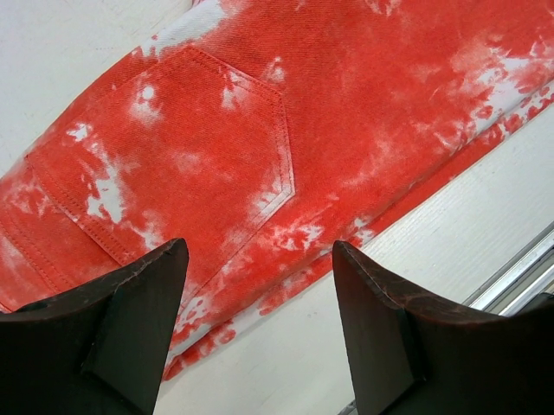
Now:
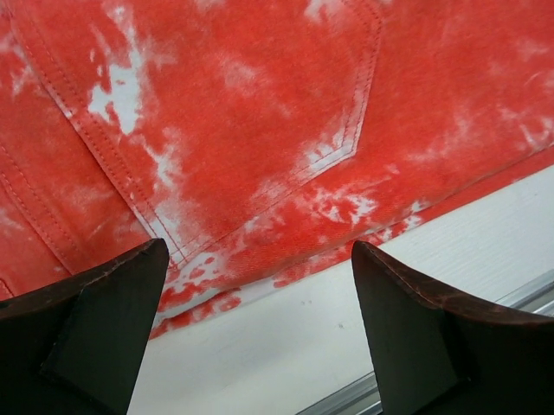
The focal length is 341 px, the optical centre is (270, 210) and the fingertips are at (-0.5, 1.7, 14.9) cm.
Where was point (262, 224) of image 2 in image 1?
[236, 265]
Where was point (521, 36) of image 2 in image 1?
[412, 65]
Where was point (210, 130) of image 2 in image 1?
[177, 205]
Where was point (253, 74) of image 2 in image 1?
[197, 158]
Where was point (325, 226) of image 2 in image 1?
[283, 256]
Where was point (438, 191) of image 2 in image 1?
[373, 205]
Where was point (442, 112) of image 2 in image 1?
[364, 141]
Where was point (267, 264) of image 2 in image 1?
[242, 297]
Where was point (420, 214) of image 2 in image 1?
[370, 227]
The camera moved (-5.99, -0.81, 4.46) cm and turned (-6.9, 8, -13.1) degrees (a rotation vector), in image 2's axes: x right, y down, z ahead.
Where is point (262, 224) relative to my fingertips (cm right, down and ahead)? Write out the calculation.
In image 1: (236, 265)
Lens distortion: small
Without the rotation = (236, 265) rotated by (6.9, -8, 13.1) degrees = (181, 210)
Parallax in x = 181 - 262 = -81 px
Pixels from centre = 181 - 270 = -89 px
Depth = (focal length × move right - pixels from centre × move ahead) / parallax = (341 × (-5.99) - (-89) × 4.46) / (-81) = (-2042.59 - (-396.94)) / (-81) = -1645.65 / (-81) = 20.3 cm
Right of the camera = (x - centre x) × depth / focal length = (262 - 270) × 20.3 / 341 = -0.5 cm
Down from the camera = (y - centre y) × depth / focal length = (224 - 210) × 20.3 / 341 = 0.8 cm
Offset = (right, down, depth) - fingertips = (-0.5, 0.8, 20.3) - (-0.5, 1.7, 14.9) = (0.0, -0.9, 5.4) cm
Would closing now pinch that exact spot? no
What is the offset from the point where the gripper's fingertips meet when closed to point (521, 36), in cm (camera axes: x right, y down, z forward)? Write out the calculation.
In image 1: (412, 65)
Lens distortion: small
Without the rotation = (412, 65) rotated by (6.9, -8, 13.1) degrees = (398, 55)
Parallax in x = 398 - 521 = -123 px
Pixels from centre = 398 - 270 = 128 px
Depth = (focal length × move right - pixels from centre × move ahead) / parallax = (341 × (-5.99) - 128 × 4.46) / (-123) = (-2042.59 - 570.88) / (-123) = -2613.47 / (-123) = 21.2 cm
Right of the camera ≈ 15.8 cm
Down from the camera ≈ -11.0 cm
Offset = (right, down, depth) - fingertips = (15.8, -11.0, 21.2) - (-0.5, 1.7, 14.9) = (16.3, -12.7, 6.3) cm
Would closing now pinch that exact spot? no
